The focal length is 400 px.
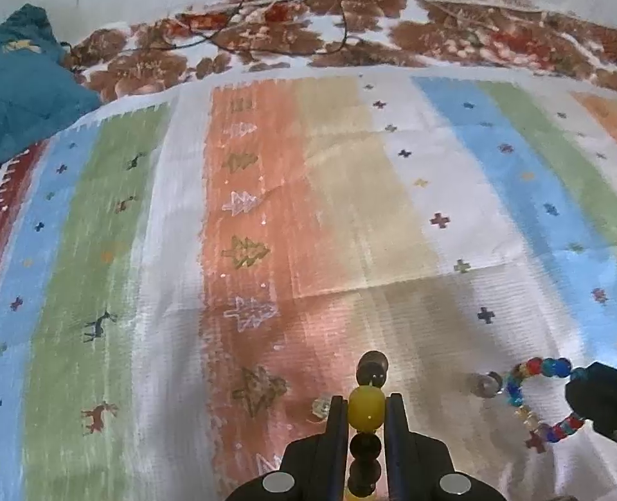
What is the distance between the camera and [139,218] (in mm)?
397

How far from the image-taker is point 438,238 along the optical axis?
1.178 ft

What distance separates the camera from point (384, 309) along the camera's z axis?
1.024 ft

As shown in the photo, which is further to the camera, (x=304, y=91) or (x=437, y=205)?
(x=304, y=91)

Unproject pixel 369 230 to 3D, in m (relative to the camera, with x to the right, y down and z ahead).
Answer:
(0.057, -0.019, 0.369)

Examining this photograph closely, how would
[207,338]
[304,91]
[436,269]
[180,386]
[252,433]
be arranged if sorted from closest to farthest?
[252,433] < [180,386] < [207,338] < [436,269] < [304,91]

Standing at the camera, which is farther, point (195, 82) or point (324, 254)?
point (195, 82)

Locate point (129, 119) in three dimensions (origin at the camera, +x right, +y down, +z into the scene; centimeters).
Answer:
(-27.7, -20.7, 54.1)

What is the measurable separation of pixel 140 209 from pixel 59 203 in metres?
0.14

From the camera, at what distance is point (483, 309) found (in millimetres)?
304

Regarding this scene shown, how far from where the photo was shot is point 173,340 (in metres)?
0.30

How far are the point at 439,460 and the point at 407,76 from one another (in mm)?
628

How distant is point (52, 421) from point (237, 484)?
0.17 metres

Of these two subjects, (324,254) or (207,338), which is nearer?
(207,338)

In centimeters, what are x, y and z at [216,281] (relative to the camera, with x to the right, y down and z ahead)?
(-8.0, 2.5, 33.6)

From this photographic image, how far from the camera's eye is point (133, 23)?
0.74 meters

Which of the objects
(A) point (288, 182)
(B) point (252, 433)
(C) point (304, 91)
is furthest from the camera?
(C) point (304, 91)

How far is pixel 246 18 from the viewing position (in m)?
0.73

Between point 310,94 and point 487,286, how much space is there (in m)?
0.38

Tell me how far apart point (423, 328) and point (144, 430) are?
0.753 ft

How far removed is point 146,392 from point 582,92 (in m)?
0.88

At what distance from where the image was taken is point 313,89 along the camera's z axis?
21.86 inches

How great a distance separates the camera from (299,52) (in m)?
0.65
